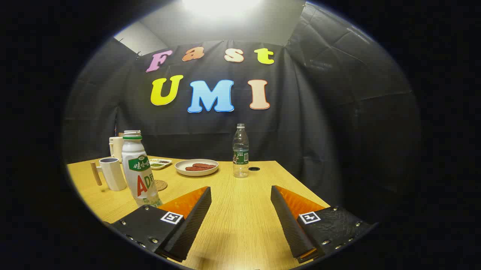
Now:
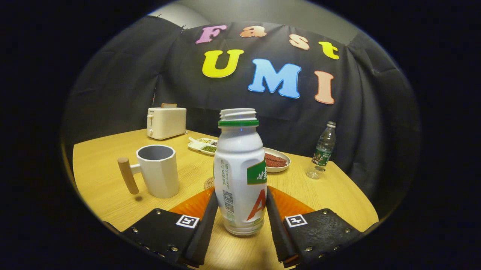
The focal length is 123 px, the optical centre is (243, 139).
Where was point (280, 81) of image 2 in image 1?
[215, 98]
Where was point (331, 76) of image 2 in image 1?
[265, 82]
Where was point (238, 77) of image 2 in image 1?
[179, 101]
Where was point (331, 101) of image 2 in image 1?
[266, 106]
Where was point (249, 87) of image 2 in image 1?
[189, 110]
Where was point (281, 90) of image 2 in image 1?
[216, 107]
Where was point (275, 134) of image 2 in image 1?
[218, 148]
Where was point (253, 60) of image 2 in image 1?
[191, 84]
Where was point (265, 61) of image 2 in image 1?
[201, 82]
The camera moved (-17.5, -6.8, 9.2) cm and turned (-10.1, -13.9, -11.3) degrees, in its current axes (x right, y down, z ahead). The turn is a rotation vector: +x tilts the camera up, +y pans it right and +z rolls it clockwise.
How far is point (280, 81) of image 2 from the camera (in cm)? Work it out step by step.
In image 1: (215, 98)
Lens distortion: too large to triangulate
Depth by eye ~ 70.6 cm
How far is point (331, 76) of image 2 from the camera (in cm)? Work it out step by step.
In image 1: (265, 82)
Lens distortion: too large to triangulate
Depth by eye ~ 61.9 cm
